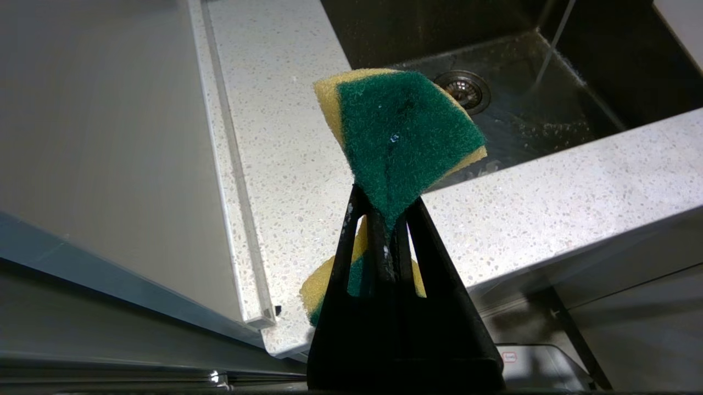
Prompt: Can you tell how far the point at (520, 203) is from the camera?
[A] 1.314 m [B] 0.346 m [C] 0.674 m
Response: B

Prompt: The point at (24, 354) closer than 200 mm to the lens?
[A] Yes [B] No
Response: A

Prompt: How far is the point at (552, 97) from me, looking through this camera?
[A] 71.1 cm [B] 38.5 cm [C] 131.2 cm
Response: A

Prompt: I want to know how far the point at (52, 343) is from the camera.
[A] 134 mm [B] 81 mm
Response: A

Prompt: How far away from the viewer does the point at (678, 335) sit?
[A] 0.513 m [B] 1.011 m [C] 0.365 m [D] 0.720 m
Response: D

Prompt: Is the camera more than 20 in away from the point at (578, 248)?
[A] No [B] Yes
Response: A

